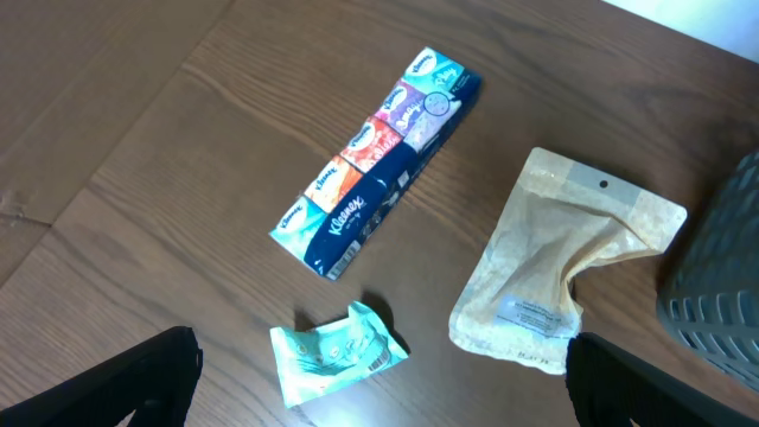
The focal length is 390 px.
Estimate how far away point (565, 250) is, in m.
0.363
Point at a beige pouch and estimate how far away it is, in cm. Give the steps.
Pixel: (581, 221)
Opposite edges: (521, 362), (612, 177)
Span in the image = sqrt((612 - 521)^2 + (362 - 177)^2) = 206 px
Real span: about 20.4 cm
Depth = focal length * real span / span in the image = 390 * 20.4 / 206 = 38.6 cm
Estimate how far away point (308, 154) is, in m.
0.464
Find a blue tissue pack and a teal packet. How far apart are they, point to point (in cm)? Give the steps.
Blue tissue pack: at (323, 237), depth: about 37.5 cm
Teal packet: at (327, 356), depth: about 37.8 cm
Gap in the image plane: about 11.7 cm
Depth gap = 37.8 - 37.5 = 0.3 cm
Straight-line distance = sqrt(gap in the image plane^2 + depth gap^2) = sqrt(11.7^2 + 0.3^2) = 11.7 cm
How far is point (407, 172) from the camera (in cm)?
40.7
